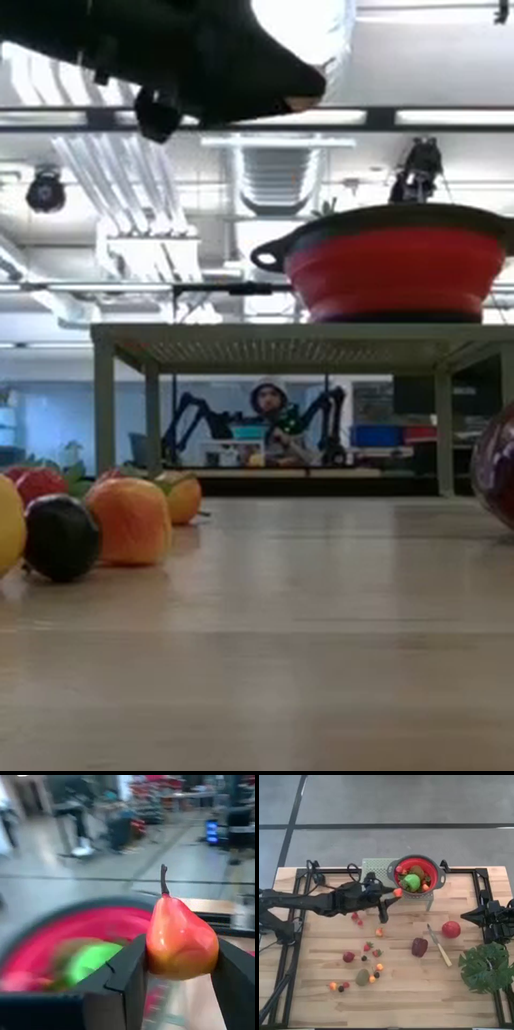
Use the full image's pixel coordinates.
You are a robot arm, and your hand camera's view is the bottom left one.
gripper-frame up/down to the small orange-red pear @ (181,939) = 0.014 meters up
